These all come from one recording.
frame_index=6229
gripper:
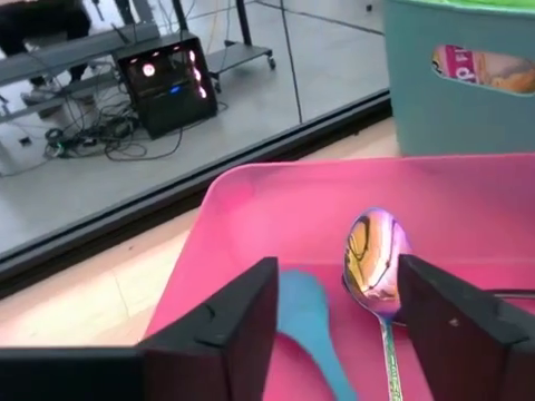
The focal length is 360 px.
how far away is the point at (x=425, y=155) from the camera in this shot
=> Looks like 0.253 m.
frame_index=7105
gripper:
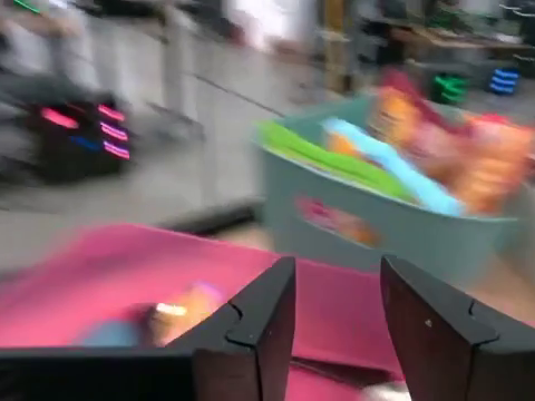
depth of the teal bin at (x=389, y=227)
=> Estimated at 0.188 m.
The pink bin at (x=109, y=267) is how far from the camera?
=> Roughly 0.239 m.
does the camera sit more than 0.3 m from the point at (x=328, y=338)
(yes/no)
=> no
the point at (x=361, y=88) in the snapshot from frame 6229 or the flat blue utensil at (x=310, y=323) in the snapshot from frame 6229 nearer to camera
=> Should be the flat blue utensil at (x=310, y=323) in the snapshot from frame 6229.
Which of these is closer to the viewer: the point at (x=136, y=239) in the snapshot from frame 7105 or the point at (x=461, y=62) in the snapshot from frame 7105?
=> That's the point at (x=136, y=239) in the snapshot from frame 7105.
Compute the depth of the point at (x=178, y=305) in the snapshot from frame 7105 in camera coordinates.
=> About 0.242 m from the camera.
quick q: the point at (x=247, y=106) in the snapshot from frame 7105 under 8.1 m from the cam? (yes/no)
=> yes
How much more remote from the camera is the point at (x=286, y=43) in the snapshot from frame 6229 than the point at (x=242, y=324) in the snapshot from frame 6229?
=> Around 3.156 m deeper.
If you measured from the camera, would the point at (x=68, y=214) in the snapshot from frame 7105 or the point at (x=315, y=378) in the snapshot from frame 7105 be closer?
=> The point at (x=315, y=378) in the snapshot from frame 7105 is closer to the camera.
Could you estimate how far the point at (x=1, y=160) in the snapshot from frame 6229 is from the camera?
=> It's roughly 2.331 m from the lens.
